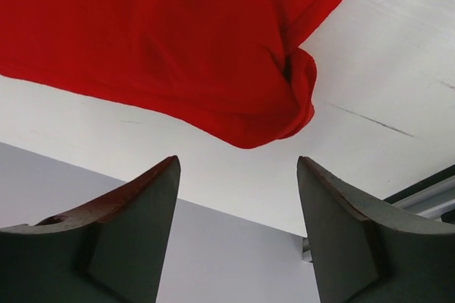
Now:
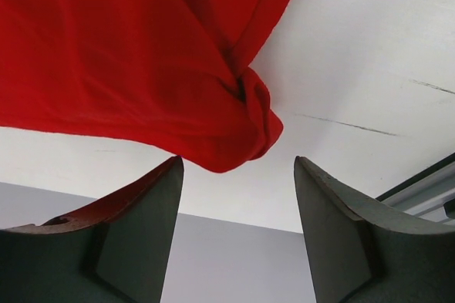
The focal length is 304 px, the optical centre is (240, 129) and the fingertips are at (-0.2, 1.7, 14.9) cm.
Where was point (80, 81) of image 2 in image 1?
[138, 40]
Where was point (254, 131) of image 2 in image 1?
[292, 109]
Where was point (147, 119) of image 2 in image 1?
[188, 89]
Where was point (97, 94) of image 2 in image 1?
[150, 55]
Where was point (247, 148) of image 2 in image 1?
[280, 126]
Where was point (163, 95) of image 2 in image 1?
[214, 63]
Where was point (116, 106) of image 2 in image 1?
[163, 71]
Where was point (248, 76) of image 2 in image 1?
[298, 56]
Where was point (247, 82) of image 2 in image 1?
[296, 61]
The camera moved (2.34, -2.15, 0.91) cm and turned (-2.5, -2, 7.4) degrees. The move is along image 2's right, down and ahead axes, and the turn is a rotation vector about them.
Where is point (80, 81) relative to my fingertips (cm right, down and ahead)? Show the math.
Same point in image 1: (138, 40)
Lens distortion: small
Corrected for the turn = (138, 40) rotated by (2.5, 2, -7.4) degrees = (137, 40)
Disparity in x = 137 − 80 = 57 px
Pixels from centre = 137 − 240 = -103 px
Depth = (focal length × move right − pixels from centre × move ahead) ÷ disparity = (304 × 2.34 − (-103) × 0.91) ÷ 57 = (711.36 − (-93.73)) ÷ 57 = 805.09 ÷ 57 = 14.1 cm
Right of the camera = (x − centre x) × depth ÷ focal length = (80 − 240) × 14.1 ÷ 304 = -7.4 cm
Down from the camera = (y − centre y) × depth ÷ focal length = (81 − 129) × 14.1 ÷ 304 = -2.2 cm
From the fingertips = (right, down, depth) − fingertips = (-7.4, -2.2, 14.1) − (-0.2, 1.7, 14.9) = (-7.2, -3.9, -0.8) cm
Between the fingers? no
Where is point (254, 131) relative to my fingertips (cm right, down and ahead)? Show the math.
Same point in image 1: (292, 109)
Lens distortion: small
Corrected for the turn = (292, 109) rotated by (2.5, 2, -7.4) degrees = (299, 88)
Disparity in x = 299 − 254 = 45 px
Pixels from centre = 299 − 240 = 59 px
Depth = (focal length × move right − pixels from centre × move ahead) ÷ disparity = (304 × 2.34 − 59 × 0.91) ÷ 45 = (711.36 − 53.69) ÷ 45 = 657.67 ÷ 45 = 14.6 cm
Right of the camera = (x − centre x) × depth ÷ focal length = (254 − 240) × 14.6 ÷ 304 = 0.7 cm
Down from the camera = (y − centre y) × depth ÷ focal length = (131 − 129) × 14.6 ÷ 304 = 0.1 cm
From the fingertips = (right, down, depth) − fingertips = (0.7, 0.1, 14.6) − (-0.2, 1.7, 14.9) = (0.9, -1.6, -0.3) cm
Between the fingers? maybe
